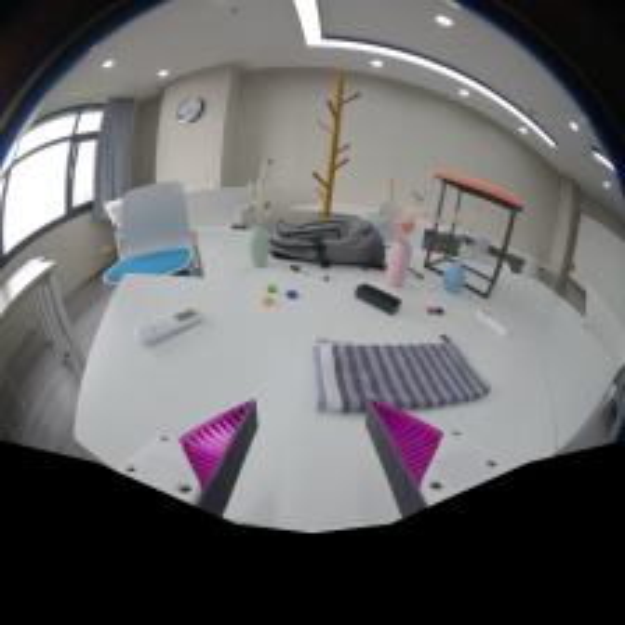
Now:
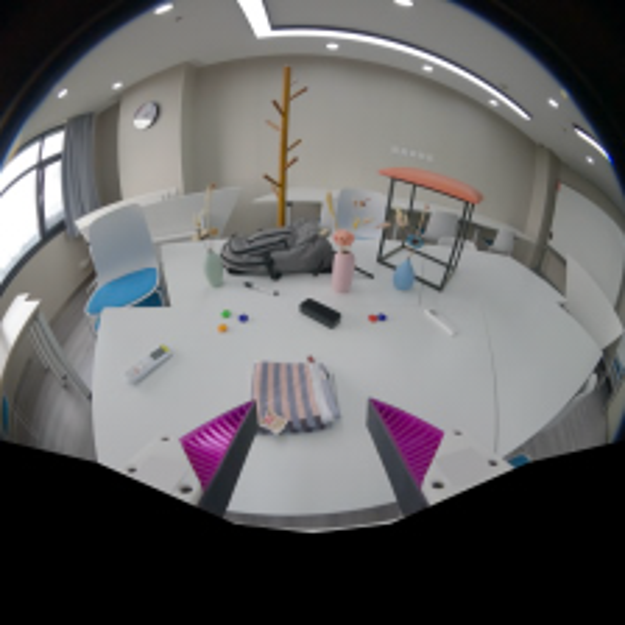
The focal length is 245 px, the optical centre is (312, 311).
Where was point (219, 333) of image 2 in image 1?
[263, 305]
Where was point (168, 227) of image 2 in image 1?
[204, 218]
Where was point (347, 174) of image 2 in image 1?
[384, 193]
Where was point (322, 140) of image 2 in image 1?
[362, 157]
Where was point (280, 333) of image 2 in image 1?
[335, 312]
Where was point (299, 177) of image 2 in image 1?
[338, 191]
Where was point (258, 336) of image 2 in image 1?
[309, 312]
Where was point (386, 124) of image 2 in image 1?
[424, 146]
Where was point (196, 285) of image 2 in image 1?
[236, 263]
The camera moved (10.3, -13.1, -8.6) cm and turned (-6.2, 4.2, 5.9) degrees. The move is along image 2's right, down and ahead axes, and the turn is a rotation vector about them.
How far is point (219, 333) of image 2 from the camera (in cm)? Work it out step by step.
In image 1: (263, 305)
Lens distortion: small
Without the rotation = (263, 305) rotated by (6.2, -4.2, -5.9) degrees = (242, 284)
Disparity in y = 284 - 333 = -49 px
Pixels from centre = 284 - 311 = -27 px
Depth = (focal length * move down - pixels from centre * move ahead) / disparity = (245 * (-13.1) - (-27) * (-8.6)) / (-49) = (-3209.5 - 232.2) / (-49) = -3441.7 / (-49) = 70.2 cm
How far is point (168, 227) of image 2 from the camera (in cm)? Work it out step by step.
In image 1: (204, 218)
Lens distortion: too large to triangulate
Depth by eye: about 155.0 cm
